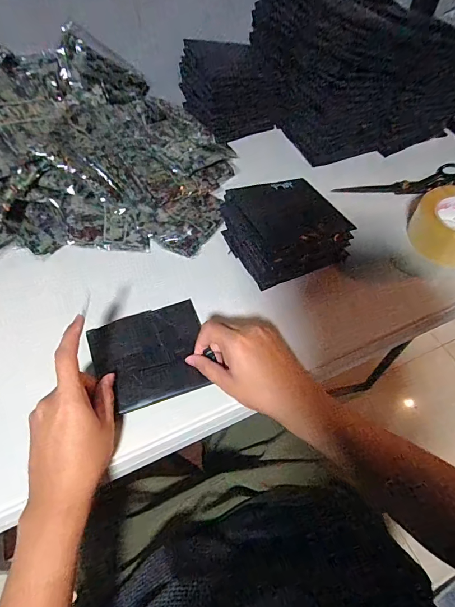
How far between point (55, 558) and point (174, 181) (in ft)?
1.62

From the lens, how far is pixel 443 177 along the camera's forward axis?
667mm

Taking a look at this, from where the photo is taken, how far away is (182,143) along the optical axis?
2.035 ft

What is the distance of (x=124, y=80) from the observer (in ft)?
2.16

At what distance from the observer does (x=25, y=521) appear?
1.039 feet

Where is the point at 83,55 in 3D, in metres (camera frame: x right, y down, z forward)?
(-0.236, -0.406, 0.607)

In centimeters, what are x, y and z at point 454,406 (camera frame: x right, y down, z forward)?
(78.5, 35.7, 128.9)

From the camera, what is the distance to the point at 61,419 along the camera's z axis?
0.33 m

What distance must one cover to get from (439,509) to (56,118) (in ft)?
2.33

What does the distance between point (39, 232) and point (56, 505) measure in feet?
1.27

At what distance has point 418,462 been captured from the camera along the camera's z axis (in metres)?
0.41

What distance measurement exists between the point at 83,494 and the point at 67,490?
0.051 feet

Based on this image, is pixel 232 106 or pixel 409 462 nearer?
pixel 409 462

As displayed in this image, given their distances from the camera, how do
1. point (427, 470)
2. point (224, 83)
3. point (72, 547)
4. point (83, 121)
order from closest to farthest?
point (72, 547)
point (427, 470)
point (83, 121)
point (224, 83)

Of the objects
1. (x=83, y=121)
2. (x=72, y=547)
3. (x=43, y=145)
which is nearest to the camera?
(x=72, y=547)

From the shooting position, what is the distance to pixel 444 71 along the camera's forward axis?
26.77 inches

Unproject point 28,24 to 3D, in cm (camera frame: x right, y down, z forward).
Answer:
(-30.2, -42.1, 55.9)

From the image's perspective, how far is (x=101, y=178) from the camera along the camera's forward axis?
0.56 meters

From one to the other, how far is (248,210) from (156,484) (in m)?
0.40

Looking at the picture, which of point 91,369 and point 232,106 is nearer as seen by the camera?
point 91,369

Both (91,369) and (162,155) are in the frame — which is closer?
(91,369)

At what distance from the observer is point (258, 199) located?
1.677ft

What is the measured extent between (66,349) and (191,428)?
0.16m
